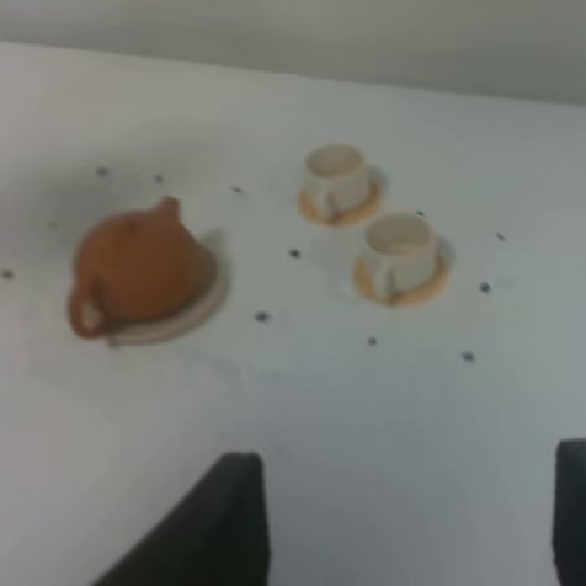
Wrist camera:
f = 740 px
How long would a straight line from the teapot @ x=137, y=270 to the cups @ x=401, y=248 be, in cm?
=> approximately 19.7 centimeters
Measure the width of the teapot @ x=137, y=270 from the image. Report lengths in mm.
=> approximately 101 millimeters
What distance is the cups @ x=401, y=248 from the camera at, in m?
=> approximately 0.580 meters
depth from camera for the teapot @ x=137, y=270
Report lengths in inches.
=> approximately 20.5 inches
